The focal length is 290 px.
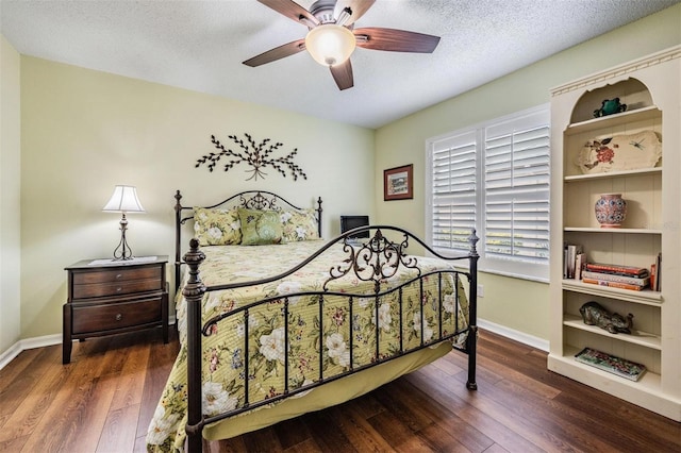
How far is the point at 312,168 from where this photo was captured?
12.8 feet

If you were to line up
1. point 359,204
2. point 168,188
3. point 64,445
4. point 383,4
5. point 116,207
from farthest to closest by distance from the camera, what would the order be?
point 359,204 → point 168,188 → point 116,207 → point 383,4 → point 64,445

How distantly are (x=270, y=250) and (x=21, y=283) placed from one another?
2.13m

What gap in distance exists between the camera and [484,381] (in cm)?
198

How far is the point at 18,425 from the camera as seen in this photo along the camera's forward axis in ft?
5.03

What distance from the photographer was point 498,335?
2.77 m

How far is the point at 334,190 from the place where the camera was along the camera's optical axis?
4094 mm

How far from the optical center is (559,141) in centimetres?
210

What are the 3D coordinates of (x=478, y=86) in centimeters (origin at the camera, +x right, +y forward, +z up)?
(142, 296, 144)

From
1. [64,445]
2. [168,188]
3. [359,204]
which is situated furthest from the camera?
[359,204]

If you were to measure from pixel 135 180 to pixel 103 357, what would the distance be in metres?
1.62

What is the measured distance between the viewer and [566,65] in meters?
2.34

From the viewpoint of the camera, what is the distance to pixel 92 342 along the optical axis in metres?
2.56

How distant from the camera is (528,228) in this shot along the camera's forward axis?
2561mm

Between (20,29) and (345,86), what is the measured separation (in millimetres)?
2425

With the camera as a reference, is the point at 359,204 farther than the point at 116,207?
Yes

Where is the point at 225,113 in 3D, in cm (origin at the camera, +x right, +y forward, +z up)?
(-133, 329, 130)

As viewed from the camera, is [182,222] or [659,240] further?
[182,222]

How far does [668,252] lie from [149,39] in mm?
3778

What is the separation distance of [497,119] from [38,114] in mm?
4188

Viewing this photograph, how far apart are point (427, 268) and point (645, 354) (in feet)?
5.33

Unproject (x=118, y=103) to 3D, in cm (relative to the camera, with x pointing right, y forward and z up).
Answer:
(-216, 279, 120)

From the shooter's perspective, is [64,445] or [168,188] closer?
[64,445]
